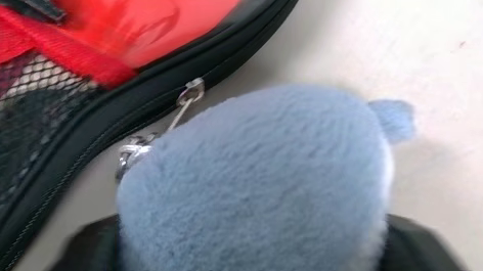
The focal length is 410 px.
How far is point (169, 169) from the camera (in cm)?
8.3
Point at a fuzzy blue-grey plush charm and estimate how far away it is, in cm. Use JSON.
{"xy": [256, 240], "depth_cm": 7.5}
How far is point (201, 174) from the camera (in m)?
0.08
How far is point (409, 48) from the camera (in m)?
0.16
